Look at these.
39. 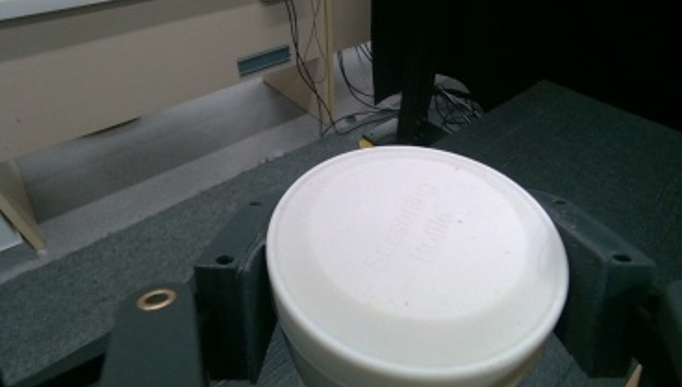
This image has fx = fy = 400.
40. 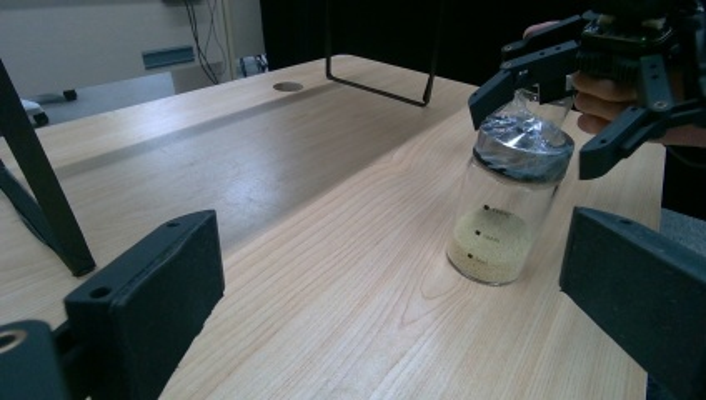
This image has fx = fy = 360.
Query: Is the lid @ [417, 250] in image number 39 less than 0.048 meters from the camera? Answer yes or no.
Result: No.
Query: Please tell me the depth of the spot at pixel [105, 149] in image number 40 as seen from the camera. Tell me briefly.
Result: Close to 0.43 meters.
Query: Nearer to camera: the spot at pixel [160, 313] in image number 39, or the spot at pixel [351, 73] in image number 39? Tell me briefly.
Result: Looks like the spot at pixel [160, 313] in image number 39.
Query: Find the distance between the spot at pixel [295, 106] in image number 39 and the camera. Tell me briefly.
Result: It's roughly 2.08 meters from the lens.
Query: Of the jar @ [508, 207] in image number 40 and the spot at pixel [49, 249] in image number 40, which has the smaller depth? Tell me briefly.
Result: The jar @ [508, 207] in image number 40 is nearer the lens.
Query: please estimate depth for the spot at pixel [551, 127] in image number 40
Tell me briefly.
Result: Around 0.24 meters.
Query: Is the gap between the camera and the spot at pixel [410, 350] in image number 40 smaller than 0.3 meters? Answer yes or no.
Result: Yes.
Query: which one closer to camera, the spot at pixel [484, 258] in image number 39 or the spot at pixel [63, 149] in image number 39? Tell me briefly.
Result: The spot at pixel [484, 258] in image number 39, it seems.
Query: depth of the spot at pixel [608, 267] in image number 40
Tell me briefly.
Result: I'd estimate 0.09 meters.
